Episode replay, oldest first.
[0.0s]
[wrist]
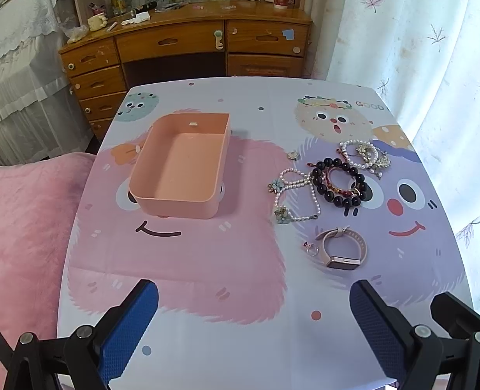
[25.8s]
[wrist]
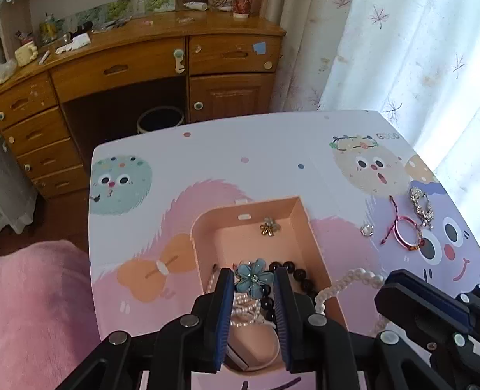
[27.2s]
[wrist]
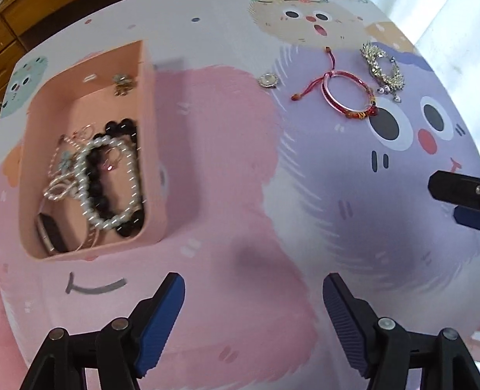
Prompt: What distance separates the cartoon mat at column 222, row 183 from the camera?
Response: 19.0 cm

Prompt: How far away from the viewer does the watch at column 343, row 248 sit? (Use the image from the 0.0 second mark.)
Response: 30.1 cm

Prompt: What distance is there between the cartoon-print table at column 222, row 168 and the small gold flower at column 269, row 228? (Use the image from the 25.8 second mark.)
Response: 12.2 cm

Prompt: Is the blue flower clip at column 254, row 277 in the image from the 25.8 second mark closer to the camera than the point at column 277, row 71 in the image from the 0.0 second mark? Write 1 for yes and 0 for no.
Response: 1

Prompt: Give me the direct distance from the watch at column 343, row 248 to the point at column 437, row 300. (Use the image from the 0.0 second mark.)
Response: 21.5 cm

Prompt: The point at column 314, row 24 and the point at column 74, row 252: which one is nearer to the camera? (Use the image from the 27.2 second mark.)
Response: the point at column 74, row 252

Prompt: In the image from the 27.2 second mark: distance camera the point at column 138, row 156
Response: 18.9 cm

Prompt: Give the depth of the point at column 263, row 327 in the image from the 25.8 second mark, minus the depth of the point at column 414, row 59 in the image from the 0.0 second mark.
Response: -12.5 cm

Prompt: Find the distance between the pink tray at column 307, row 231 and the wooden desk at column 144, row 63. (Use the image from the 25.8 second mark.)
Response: 74.9 cm

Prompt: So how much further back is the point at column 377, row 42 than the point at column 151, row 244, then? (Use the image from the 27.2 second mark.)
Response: 7.8 cm

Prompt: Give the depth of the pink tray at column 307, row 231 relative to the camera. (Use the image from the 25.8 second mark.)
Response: 25.9 cm

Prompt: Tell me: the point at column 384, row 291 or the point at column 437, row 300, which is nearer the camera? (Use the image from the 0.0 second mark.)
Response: the point at column 437, row 300

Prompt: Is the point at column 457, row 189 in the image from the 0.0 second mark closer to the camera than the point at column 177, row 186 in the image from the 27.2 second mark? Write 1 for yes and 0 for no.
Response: 0

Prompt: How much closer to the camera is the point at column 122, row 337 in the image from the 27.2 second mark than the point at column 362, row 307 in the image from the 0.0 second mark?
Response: 2.7 cm

